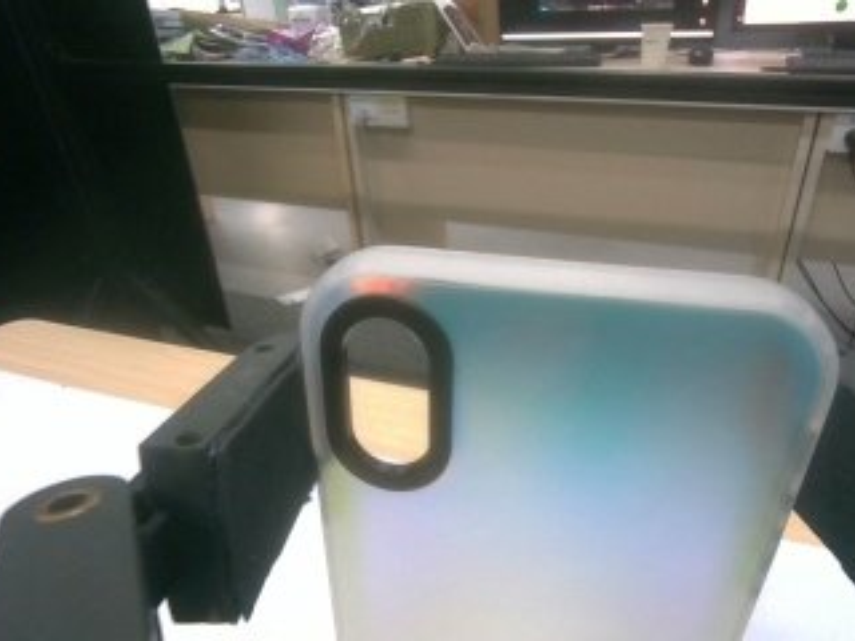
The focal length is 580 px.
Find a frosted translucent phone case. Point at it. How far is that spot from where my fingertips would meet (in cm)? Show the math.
Where the fingertips would meet: at (534, 355), depth ≈ 11.2 cm
Frosted translucent phone case: at (594, 524), depth ≈ 8.5 cm
Forward = object depth - fingertip depth = 8.5 - 11.2 = -2.7 cm
Right of the fingertips ≈ 0.7 cm
Down from the fingertips ≈ 2.3 cm
Total distance = sqrt(forward^2 + right^2 + down^2) = sqrt((-2.7)^2 + 0.7^2 + 2.3^2) = 3.6 cm
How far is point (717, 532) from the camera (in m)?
0.083
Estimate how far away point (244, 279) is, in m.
2.135
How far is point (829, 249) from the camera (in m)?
1.409
